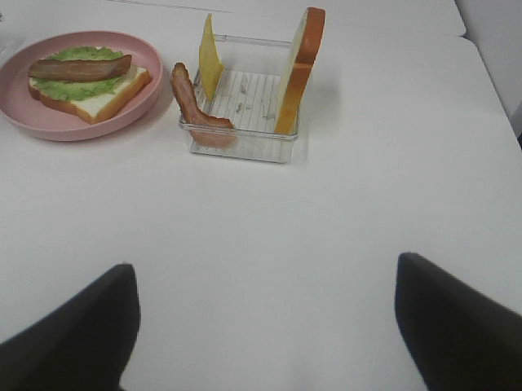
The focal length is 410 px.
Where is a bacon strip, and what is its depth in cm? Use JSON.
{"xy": [55, 69], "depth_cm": 52.2}
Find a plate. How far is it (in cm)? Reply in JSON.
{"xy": [44, 122], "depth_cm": 49.6}
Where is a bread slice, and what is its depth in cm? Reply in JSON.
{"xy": [307, 38], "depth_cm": 41.7}
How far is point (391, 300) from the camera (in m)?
0.372
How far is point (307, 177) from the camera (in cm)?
46.4
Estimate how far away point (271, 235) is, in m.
0.412
